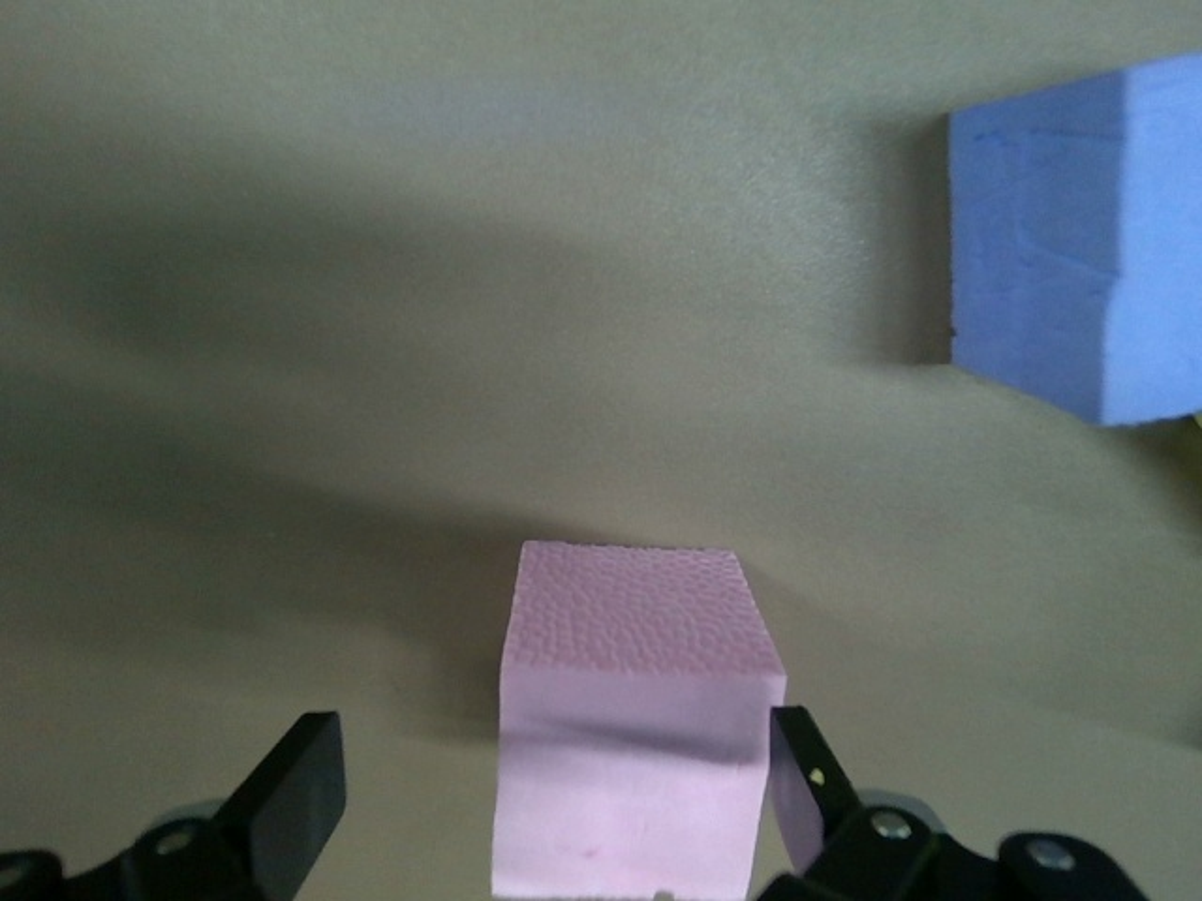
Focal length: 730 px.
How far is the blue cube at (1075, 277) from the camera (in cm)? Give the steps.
True size ≈ 6.1 cm
Endpoints: (1075, 81), (1075, 413)
Size in pixels = 413 − 81 = 332 px
Distance = focal length × true size / size in pixels = 730 × 6.1 / 332 = 13.4 cm
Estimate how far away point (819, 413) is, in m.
0.192
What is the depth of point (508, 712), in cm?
15.0
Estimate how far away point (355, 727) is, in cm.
21.8
